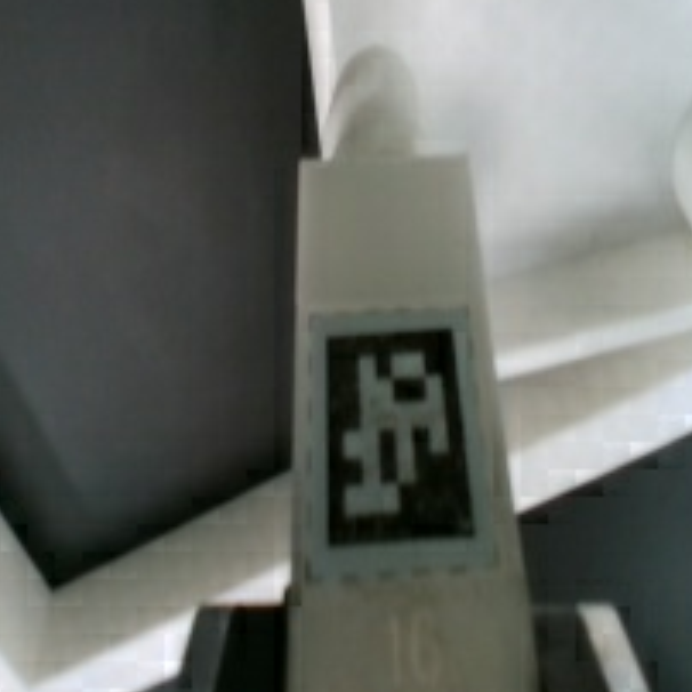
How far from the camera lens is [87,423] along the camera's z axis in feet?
0.74

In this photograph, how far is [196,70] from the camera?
0.18 meters

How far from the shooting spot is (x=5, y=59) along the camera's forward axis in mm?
173

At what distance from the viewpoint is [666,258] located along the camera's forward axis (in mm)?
192

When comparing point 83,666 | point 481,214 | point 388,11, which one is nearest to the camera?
point 388,11

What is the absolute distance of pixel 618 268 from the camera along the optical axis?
0.20 m

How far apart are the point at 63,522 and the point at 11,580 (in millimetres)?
25

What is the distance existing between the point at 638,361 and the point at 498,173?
0.239 feet

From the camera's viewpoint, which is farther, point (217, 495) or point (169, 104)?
point (217, 495)

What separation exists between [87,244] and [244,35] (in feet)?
0.24

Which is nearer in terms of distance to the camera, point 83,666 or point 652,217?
point 652,217

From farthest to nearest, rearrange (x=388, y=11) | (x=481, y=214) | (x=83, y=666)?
(x=83, y=666) > (x=481, y=214) > (x=388, y=11)

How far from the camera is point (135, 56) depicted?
0.574 feet

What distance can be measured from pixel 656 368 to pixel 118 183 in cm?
20.2

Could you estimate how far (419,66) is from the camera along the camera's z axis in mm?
177

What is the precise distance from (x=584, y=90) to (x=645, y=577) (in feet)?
0.58

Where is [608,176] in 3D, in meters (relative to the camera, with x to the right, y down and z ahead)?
(0.095, -0.035, 0.194)

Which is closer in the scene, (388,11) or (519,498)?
(388,11)

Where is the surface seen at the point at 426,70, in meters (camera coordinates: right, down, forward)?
(0.026, -0.051, 0.177)

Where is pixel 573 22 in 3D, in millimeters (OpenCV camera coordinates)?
(74, -59, 175)

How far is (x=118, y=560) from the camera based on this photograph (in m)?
0.25

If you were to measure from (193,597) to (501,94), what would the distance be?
6.58 inches

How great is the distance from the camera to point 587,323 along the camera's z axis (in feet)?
0.61
